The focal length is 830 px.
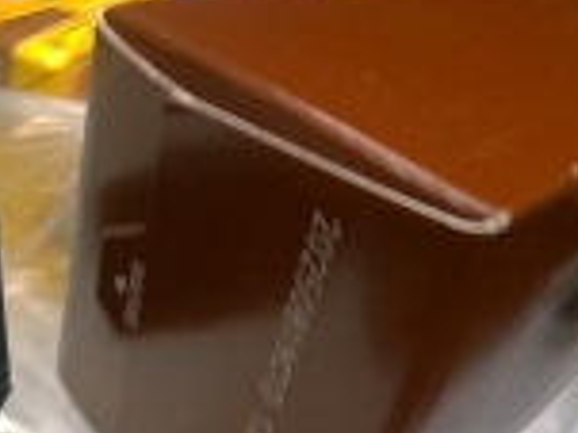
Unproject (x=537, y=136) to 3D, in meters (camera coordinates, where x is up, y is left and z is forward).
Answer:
(0.008, -0.025, 0.088)

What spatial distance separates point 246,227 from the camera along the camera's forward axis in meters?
0.085

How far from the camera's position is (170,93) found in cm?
8.6

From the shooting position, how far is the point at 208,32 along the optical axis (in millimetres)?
92

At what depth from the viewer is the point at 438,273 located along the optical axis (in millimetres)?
78

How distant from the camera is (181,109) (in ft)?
0.280

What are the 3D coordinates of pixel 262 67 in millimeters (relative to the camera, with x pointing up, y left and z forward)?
(16, 3, 87)

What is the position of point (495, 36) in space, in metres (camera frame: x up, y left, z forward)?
(0.026, -0.030, 0.124)

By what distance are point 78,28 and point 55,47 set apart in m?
0.012

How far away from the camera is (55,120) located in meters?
0.172

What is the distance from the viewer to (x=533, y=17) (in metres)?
0.141

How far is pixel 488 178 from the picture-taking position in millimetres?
77

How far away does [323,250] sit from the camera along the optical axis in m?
0.085
